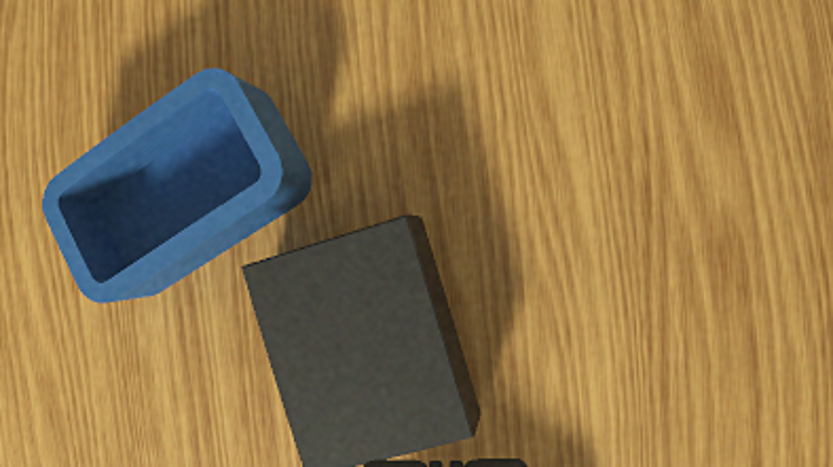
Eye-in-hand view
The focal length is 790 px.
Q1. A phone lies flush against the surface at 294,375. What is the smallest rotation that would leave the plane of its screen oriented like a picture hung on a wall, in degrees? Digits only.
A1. 90

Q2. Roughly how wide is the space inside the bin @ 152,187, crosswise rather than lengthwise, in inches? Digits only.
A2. 1.5

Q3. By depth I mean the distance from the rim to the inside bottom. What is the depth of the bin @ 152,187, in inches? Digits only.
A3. 1.2

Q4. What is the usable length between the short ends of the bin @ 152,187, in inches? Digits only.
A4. 3.1

